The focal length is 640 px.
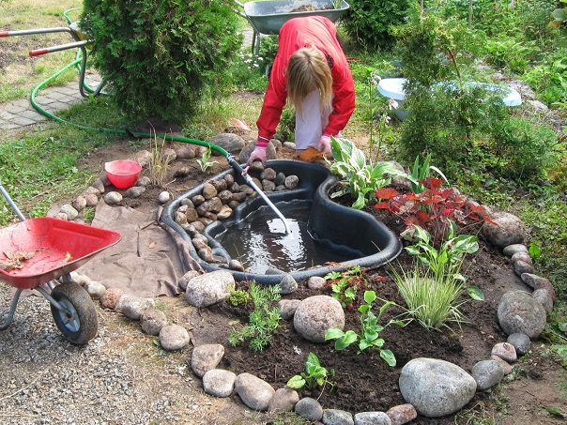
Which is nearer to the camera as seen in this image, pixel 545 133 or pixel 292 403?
pixel 292 403

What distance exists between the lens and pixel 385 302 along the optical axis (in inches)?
139

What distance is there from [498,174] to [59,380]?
3.51m

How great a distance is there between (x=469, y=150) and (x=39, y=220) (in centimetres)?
332

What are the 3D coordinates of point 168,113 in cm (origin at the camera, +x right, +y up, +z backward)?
(-97, 84, -546)

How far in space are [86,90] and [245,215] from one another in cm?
269

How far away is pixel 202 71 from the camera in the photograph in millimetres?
5358

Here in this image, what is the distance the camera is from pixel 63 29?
5899 millimetres

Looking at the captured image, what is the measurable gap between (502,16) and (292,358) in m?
6.56

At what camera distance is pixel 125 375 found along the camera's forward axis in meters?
3.13

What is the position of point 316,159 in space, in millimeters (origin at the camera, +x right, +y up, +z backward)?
(257, 406, -4958)

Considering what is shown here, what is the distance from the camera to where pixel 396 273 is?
3.68 m

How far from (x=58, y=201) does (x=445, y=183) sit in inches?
111

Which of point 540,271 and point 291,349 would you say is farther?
point 540,271

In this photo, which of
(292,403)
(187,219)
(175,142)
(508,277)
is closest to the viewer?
(292,403)

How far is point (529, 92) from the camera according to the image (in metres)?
6.41

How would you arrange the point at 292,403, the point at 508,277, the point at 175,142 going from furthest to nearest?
the point at 175,142 > the point at 508,277 > the point at 292,403

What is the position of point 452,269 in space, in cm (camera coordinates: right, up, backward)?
(96, -32, -363)

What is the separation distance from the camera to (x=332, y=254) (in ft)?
14.2

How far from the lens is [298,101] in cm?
454

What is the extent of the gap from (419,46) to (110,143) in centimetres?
267

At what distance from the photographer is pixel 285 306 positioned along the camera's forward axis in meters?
3.43
